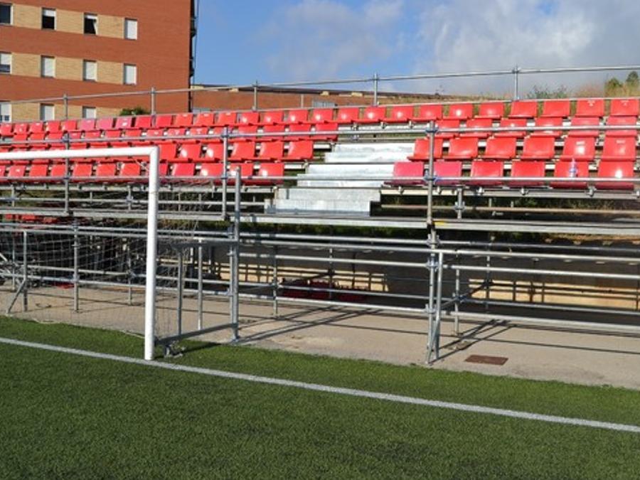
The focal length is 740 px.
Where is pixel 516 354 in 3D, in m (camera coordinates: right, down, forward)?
(2.29, 1.33, 8.56)

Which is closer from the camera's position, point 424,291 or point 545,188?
point 545,188

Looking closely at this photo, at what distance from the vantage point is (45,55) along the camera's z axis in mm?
44197

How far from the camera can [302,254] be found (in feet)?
46.8

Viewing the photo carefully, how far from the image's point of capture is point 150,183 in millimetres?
8101

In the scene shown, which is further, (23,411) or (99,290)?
(99,290)

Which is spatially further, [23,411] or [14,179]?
[14,179]

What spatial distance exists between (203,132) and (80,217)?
399cm

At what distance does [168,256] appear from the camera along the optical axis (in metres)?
9.83

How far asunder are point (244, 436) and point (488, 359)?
391cm

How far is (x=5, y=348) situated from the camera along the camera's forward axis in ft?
27.2

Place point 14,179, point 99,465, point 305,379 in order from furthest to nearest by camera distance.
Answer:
point 14,179, point 305,379, point 99,465

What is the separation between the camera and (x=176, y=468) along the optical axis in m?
4.56

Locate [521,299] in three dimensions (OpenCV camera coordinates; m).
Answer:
(3.33, 0.99, 12.13)

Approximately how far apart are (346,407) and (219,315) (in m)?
5.38

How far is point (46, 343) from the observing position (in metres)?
8.63

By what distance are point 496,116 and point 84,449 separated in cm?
1150

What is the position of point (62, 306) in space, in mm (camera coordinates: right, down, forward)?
(-4045, 1043, 11952)

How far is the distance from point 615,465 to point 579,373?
299 cm

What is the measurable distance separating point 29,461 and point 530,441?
10.8ft

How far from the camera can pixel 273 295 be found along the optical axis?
11.9 meters

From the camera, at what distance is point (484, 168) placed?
35.5 ft

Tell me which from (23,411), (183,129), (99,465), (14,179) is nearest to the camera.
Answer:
(99,465)
